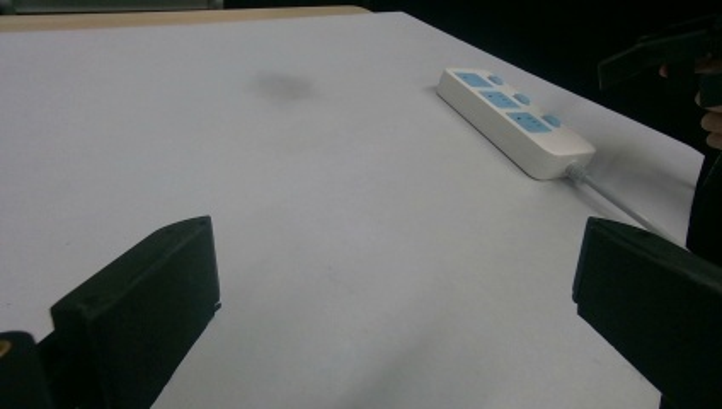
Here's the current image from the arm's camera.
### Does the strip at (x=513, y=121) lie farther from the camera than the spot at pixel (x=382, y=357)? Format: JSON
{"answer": true}

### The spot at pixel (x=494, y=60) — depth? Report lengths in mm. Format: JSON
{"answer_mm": 559}

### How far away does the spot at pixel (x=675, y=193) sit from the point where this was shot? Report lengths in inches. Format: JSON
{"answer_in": 14.5}

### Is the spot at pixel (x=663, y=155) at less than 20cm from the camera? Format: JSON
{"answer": false}

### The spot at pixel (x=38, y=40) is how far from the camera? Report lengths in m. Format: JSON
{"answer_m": 0.309}

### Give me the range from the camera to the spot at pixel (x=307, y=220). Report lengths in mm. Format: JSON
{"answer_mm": 227}

